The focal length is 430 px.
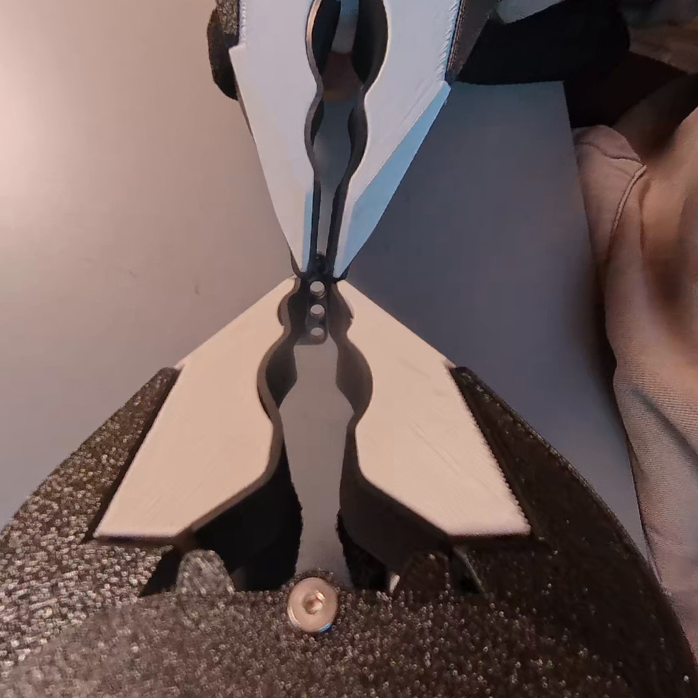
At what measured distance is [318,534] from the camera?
6.84 inches

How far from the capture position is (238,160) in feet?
0.664

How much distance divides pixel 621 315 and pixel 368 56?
0.571ft

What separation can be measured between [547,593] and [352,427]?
39 mm

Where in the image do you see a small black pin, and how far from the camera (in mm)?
(320, 260), 131 mm

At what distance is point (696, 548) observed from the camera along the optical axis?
0.206 metres

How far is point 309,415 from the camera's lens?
18.4 cm

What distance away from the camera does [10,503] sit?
0.475 ft

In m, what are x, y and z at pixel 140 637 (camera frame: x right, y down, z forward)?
(-0.024, 0.032, 0.049)

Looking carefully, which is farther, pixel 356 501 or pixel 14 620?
pixel 356 501

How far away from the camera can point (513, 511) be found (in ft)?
0.230

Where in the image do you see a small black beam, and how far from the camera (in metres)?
(316, 319), 0.137 metres

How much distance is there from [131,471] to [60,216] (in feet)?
0.496

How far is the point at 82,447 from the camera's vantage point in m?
0.076

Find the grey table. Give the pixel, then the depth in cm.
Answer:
(32, 204), 16.9 cm

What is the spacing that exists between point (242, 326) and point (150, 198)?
11.7 centimetres

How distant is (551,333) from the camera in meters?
0.233

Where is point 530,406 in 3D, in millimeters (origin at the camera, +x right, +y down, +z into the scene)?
(86, 27, 217)
